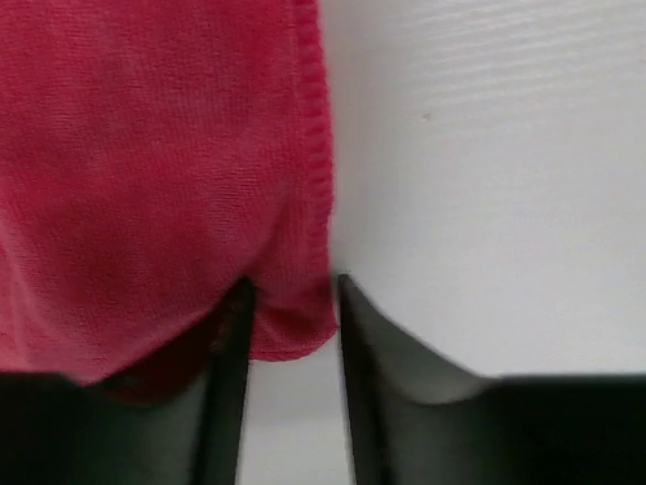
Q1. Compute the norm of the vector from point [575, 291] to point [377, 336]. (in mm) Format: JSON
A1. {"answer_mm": 84}

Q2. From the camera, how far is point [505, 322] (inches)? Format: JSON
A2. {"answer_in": 6.4}

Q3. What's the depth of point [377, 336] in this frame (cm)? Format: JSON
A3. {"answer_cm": 10.0}

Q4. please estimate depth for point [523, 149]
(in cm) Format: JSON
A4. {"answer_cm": 12.5}

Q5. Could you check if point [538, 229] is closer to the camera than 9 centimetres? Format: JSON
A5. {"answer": false}

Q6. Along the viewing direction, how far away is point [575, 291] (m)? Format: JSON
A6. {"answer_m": 0.154}

